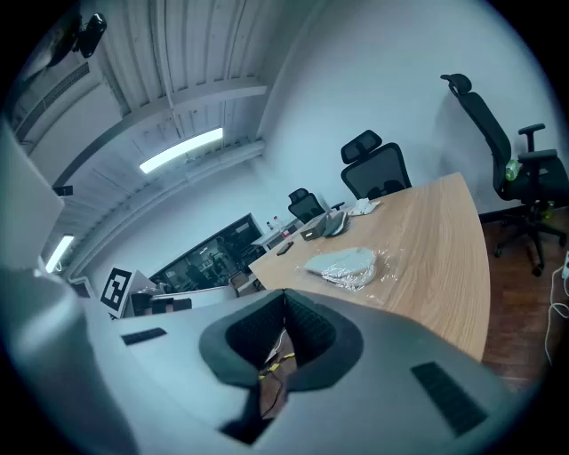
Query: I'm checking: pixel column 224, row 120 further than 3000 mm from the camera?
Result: No
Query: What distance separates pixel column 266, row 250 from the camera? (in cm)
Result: 206.0 cm
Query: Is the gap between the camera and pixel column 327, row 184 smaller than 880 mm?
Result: No
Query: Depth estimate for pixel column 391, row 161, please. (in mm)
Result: 820 mm
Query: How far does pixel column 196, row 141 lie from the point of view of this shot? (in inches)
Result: 56.5 in
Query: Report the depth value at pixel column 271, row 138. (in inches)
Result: 91.6 in
